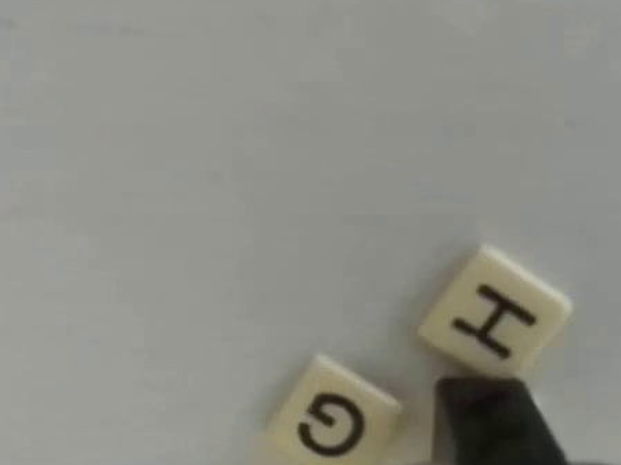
**What's the block at pixel [498, 316]'s width (millimeters)? Just the number.**
19

